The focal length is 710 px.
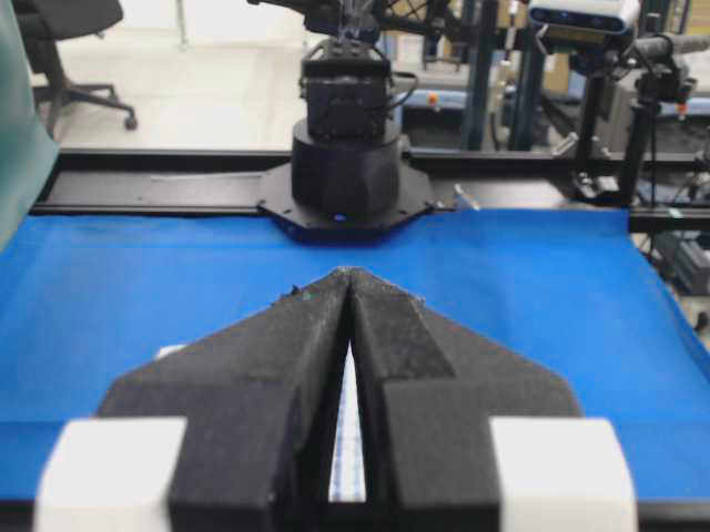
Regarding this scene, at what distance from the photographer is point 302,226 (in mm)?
771

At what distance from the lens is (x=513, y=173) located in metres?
0.959

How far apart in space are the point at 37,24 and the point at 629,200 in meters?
2.483

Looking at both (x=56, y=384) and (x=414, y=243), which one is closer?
(x=56, y=384)

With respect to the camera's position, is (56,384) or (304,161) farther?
(304,161)

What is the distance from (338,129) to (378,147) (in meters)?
0.047

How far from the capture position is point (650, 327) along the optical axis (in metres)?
0.652

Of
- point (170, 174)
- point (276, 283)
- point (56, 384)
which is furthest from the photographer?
point (170, 174)

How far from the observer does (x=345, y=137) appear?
30.01 inches

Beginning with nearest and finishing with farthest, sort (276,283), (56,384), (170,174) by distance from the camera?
(56,384), (276,283), (170,174)

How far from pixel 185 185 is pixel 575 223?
0.483 m

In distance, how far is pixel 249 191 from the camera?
89.5 cm

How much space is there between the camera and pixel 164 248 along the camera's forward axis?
0.767 metres

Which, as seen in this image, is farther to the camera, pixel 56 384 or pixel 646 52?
pixel 646 52

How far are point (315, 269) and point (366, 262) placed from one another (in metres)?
0.055

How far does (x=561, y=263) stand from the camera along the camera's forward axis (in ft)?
2.465

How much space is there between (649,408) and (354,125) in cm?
68.3

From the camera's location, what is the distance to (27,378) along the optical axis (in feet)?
0.310

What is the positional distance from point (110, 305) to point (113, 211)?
0.639ft

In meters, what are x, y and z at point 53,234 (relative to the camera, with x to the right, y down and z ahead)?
(-0.324, -0.031, 0.791)

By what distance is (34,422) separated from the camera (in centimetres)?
9.0

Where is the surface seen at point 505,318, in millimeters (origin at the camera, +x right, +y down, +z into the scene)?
(31, 11, 136)

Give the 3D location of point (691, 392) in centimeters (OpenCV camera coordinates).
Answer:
(4.5, 1.7, 9.0)
